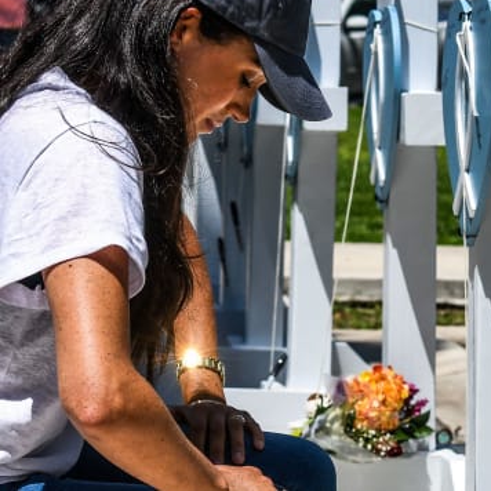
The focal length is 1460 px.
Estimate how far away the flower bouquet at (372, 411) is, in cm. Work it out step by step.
Opposite edges: (297, 428), (432, 428)
True size ~ 34.5 cm
Apparent size = 432 - 297 = 135 px
Depth = focal length * true size / apparent size = 1460 * 34.5 / 135 = 373.1 cm
